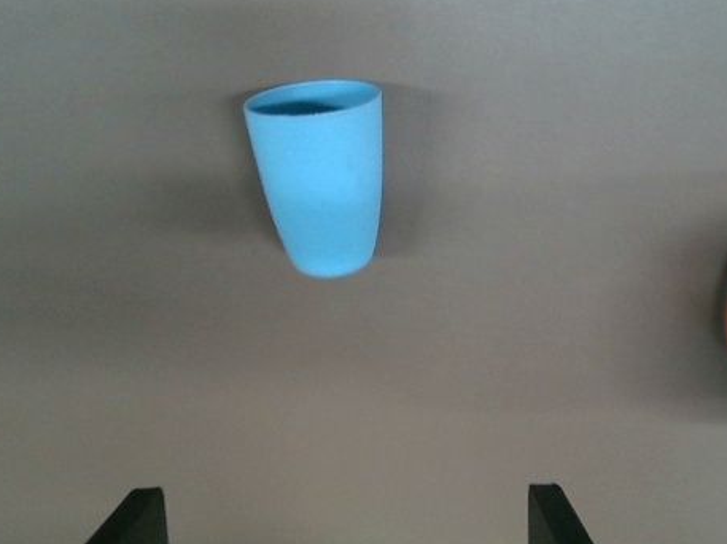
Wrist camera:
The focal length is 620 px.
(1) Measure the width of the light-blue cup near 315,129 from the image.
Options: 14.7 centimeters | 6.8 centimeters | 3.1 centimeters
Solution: 6.8 centimeters
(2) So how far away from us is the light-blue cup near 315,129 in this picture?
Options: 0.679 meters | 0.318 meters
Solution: 0.318 meters
